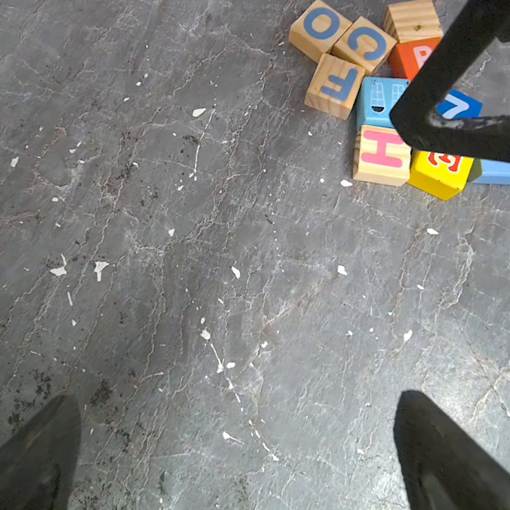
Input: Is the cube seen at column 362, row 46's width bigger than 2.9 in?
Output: Nope.
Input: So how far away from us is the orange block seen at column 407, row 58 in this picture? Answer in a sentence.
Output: It's about 9.7 in away.
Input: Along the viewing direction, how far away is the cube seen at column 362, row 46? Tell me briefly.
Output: 9.9 in or so.
